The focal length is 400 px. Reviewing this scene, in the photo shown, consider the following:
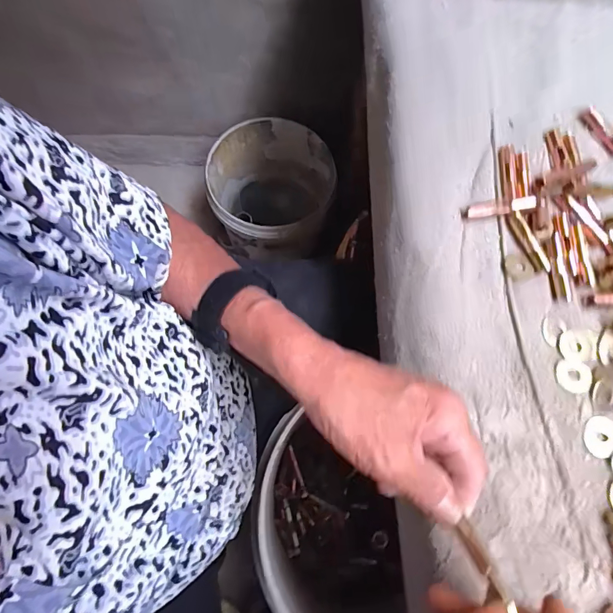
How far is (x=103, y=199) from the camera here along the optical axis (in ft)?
0.734

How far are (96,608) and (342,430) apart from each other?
0.521 ft

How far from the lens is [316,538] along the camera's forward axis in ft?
1.656

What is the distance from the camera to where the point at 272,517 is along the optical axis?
1.660 feet

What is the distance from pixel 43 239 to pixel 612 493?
1.104 ft

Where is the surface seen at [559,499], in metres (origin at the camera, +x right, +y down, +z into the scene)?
(0.154, 0.118, 0.243)

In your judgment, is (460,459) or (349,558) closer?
(460,459)

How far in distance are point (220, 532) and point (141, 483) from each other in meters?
0.117

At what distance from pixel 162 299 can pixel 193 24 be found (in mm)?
564

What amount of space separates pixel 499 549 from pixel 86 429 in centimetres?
23.5

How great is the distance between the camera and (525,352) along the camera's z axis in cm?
27.2

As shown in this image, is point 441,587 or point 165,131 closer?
point 441,587

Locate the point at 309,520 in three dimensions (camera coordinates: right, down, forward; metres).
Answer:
(0.004, 0.273, 0.510)

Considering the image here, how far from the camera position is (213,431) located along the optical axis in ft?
1.028

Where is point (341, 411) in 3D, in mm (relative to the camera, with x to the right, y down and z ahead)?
(18, 54, 204)

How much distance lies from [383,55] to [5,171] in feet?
1.138

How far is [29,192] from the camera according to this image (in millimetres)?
155

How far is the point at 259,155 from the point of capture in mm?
821

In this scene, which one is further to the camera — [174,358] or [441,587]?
[174,358]

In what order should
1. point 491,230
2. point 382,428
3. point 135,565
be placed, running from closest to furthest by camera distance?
point 382,428 → point 135,565 → point 491,230

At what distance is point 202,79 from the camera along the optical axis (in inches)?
28.44

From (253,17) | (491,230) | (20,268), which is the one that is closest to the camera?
(20,268)

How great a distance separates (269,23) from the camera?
2.046ft
